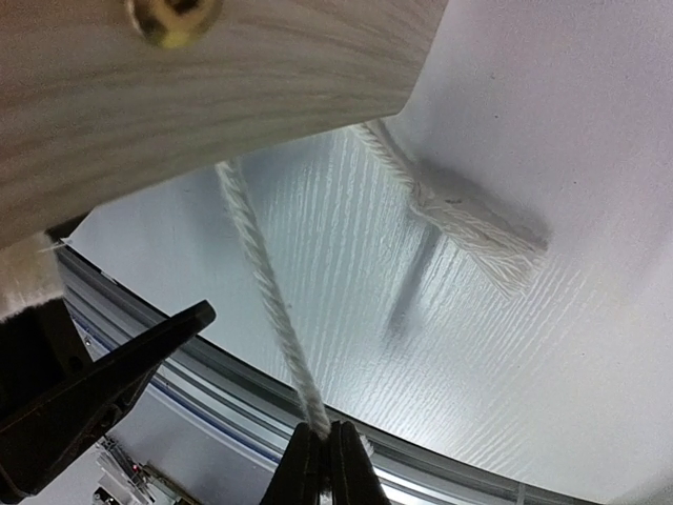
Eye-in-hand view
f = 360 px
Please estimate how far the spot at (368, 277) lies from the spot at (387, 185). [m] approx. 0.042m
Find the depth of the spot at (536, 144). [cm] approx. 10.2cm
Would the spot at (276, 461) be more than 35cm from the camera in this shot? no
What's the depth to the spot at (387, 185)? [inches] approx. 5.2in
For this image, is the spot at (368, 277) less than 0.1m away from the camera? no
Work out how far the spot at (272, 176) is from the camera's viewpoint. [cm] approx. 15.1cm
